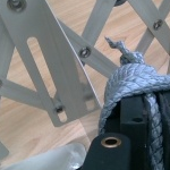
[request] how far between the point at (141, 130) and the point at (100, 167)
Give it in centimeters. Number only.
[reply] 2.2
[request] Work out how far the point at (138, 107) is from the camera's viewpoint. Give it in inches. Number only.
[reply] 3.4
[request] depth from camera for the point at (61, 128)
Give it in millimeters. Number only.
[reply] 290
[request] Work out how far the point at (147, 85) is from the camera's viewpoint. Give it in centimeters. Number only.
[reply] 9.7
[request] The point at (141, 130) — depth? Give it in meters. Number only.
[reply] 0.078
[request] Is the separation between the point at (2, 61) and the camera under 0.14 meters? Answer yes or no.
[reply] no
